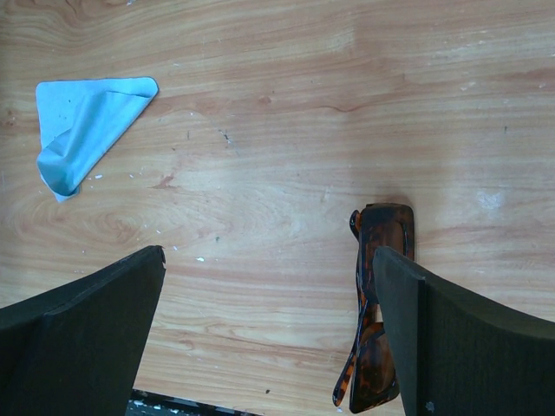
From where this photo was taken, how far away is pixel (x=142, y=303)?
(A) 12.8 cm (B) 7.0 cm (C) 23.4 cm
=> A
Looking at this photo, what's the depth of pixel (x=275, y=315)?
(A) 41.8 cm (B) 29.8 cm
=> B
Determine whether pixel (x=174, y=397) is positioned farther from the camera than pixel (x=307, y=102).
(A) No (B) Yes
=> B
